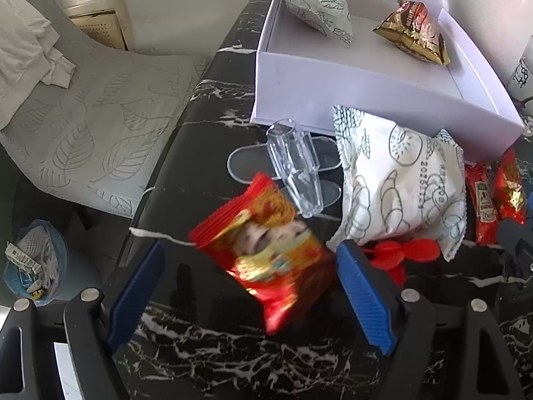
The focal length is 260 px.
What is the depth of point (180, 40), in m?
0.702
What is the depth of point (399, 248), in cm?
11.6
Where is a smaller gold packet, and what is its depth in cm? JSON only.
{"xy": [410, 28], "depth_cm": 22.3}
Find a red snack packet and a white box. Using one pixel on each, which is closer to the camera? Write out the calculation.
Red snack packet: pixel (256, 239), depth ≈ 11.2 cm
White box: pixel (308, 73), depth ≈ 14.4 cm
Comparison: 11.2 < 14.4
Answer: red snack packet
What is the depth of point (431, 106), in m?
0.138
